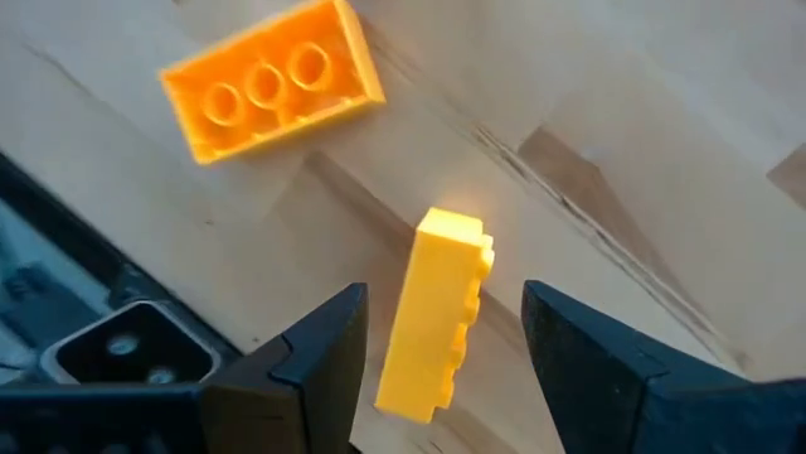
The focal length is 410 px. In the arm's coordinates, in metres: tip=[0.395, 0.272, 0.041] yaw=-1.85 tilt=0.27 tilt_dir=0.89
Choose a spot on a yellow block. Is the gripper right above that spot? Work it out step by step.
Yellow block: at (437, 317)
Where the gripper would land: (456, 283)
Gap right in the picture ~ -0.005 m
Gap up in the picture ~ -0.011 m
Picture right, in the arm's axes = (cos(yaw), sin(yaw)) = (cos(-1.85), sin(-1.85)) = (-0.276, -0.961)
Picture up, in the arm's axes = (-sin(yaw), cos(yaw)) = (0.961, -0.276)
Move = gap right * picture right + gap up * picture up = -0.005 * (-0.276, -0.961) + (-0.011) * (0.961, -0.276) = (-0.009, 0.008) m
Goal = tip + move = (0.395, 0.272) + (-0.009, 0.008) = (0.386, 0.280) m
Distance to move = sqrt((-0.009)**2 + 0.008**2) = 0.012 m
Lined up (within 0.02 m)? 0.012 < 0.02, so yes
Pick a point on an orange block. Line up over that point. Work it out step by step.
Orange block: at (271, 78)
Where the gripper would land: (456, 283)
Gap right in the picture ~ -0.060 m
Gap up in the picture ~ 0.059 m
Picture right, in the arm's axes = (cos(yaw), sin(yaw)) = (cos(-1.85), sin(-1.85)) = (-0.276, -0.961)
Picture up, in the arm's axes = (-sin(yaw), cos(yaw)) = (0.961, -0.276)
Move = gap right * picture right + gap up * picture up = -0.060 * (-0.276, -0.961) + 0.059 * (0.961, -0.276) = (0.073, 0.041) m
Goal = tip + move = (0.395, 0.272) + (0.073, 0.041) = (0.468, 0.313) m
Distance to move = sqrt(0.073**2 + 0.041**2) = 0.084 m
Lined up before the move (within 0.02 m)? 0.084 >= 0.02, so no
